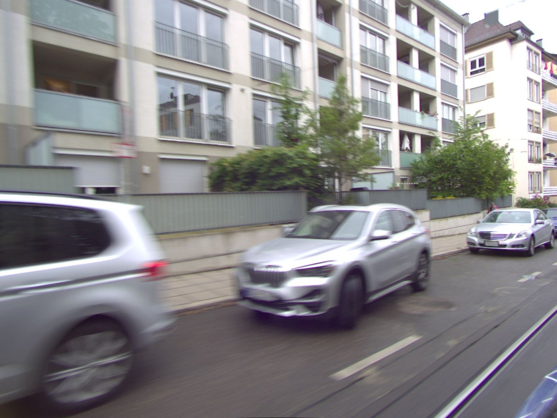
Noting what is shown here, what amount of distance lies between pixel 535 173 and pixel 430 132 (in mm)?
15456

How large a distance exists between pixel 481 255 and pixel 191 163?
10163 mm

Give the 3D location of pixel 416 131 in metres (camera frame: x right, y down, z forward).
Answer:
(9.30, -5.03, 23.30)

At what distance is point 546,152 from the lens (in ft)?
120

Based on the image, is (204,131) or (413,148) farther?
(413,148)

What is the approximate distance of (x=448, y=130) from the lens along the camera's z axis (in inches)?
1023

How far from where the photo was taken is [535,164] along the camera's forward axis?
3158cm

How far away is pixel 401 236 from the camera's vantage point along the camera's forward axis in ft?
18.8

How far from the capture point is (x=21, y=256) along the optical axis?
96.6 inches

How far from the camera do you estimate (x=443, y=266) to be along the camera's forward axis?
8983 mm

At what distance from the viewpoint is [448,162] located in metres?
20.3

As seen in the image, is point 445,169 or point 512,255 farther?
point 445,169

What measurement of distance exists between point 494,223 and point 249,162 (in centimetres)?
836

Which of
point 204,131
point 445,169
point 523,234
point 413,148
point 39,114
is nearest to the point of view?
point 39,114

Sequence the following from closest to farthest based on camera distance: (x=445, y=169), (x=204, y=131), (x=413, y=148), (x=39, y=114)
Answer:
(x=39, y=114) < (x=204, y=131) < (x=445, y=169) < (x=413, y=148)

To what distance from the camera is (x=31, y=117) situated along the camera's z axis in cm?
978

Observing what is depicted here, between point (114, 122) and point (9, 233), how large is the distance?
9458 mm

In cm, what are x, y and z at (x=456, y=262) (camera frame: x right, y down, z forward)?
(496, 143, 964)

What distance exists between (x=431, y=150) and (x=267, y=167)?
64.4ft

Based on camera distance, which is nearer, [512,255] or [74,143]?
[74,143]

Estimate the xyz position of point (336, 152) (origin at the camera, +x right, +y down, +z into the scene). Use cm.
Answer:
(192, -180, 1147)

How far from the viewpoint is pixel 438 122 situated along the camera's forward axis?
24906 millimetres

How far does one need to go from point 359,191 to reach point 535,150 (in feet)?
93.9
